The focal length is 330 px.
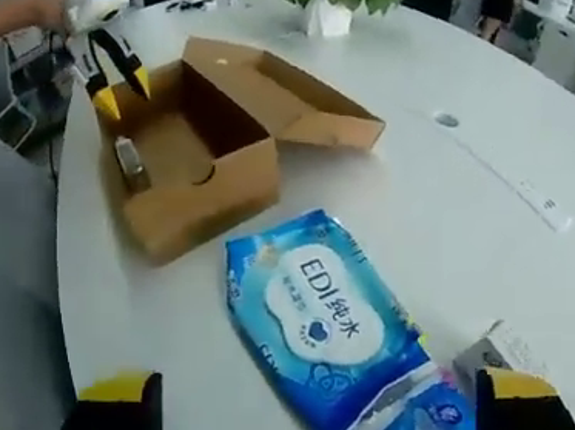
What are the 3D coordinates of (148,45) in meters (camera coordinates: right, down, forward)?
(-0.428, -0.515, 0.826)

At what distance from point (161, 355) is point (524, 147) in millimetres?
582

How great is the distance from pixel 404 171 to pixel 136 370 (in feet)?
1.219

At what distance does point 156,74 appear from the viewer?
44.8 cm

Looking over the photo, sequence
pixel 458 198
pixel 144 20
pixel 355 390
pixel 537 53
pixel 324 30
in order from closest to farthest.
pixel 355 390, pixel 458 198, pixel 324 30, pixel 144 20, pixel 537 53

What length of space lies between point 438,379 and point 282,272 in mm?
150

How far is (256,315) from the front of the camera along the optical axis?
0.246 m

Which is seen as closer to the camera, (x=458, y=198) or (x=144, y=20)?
(x=458, y=198)

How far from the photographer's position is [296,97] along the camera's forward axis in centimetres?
48.4

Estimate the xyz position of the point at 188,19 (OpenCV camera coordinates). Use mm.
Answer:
(-371, -712, 991)

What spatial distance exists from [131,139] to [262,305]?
37.2 centimetres

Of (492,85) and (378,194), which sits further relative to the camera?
(492,85)

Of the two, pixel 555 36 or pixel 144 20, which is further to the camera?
pixel 555 36

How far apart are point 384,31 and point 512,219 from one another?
69.5 cm

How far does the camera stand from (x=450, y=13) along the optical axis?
1.754 meters

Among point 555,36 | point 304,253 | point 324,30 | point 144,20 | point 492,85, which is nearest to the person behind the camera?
point 304,253

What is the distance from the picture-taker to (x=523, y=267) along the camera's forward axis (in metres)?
0.284

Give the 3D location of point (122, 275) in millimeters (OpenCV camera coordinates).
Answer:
(-177, 61, 311)

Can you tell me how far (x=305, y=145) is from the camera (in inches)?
16.89

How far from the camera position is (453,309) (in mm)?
264

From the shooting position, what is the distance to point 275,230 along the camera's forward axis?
28.6 cm

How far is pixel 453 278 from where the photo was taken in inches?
11.23

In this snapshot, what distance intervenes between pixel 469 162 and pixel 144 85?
0.458 meters
